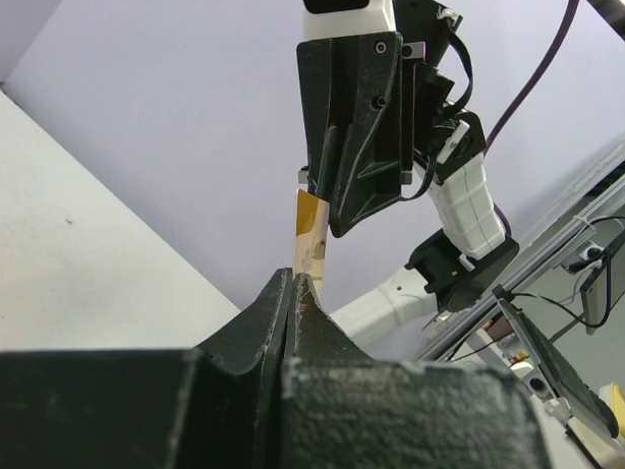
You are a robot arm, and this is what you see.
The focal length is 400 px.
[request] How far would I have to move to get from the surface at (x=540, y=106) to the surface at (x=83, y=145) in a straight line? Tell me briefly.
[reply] That's roughly 94.8 cm.
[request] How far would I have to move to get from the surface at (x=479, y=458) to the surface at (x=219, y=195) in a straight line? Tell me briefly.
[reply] That's roughly 83.5 cm.
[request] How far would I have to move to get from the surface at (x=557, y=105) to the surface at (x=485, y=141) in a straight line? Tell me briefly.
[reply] That's roughly 59.1 cm.
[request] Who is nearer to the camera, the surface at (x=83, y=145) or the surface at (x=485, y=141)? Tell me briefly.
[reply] The closer one is the surface at (x=485, y=141).
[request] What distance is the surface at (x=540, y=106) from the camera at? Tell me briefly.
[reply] Close to 82.1 cm.
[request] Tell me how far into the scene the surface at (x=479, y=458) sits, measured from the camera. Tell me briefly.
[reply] 2.9 cm or so.
